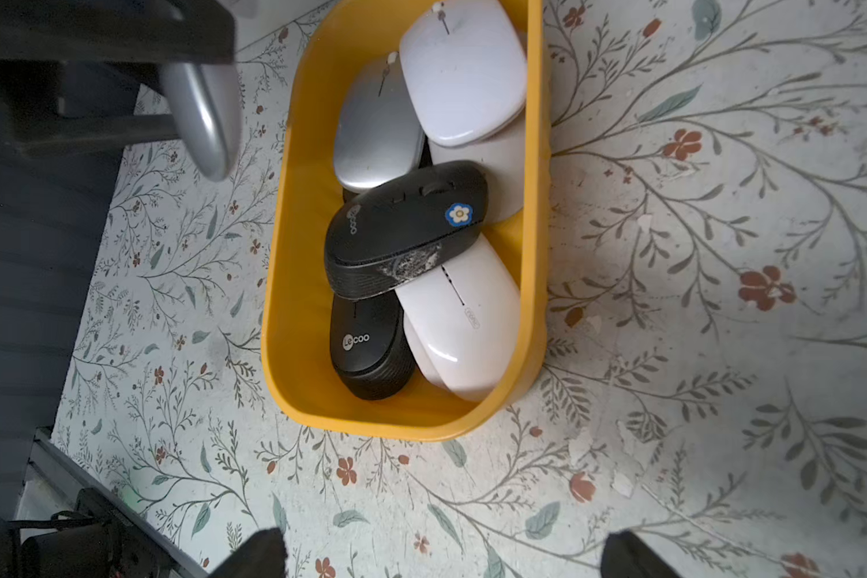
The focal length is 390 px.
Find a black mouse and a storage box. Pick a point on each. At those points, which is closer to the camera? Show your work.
Black mouse: at (408, 225), depth ≈ 18.6 cm
Storage box: at (369, 21), depth ≈ 24.2 cm
Compare the depths: 18.6 < 24.2
Closer: black mouse
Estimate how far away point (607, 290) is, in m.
0.202
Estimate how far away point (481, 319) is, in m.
0.190
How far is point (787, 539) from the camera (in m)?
0.154
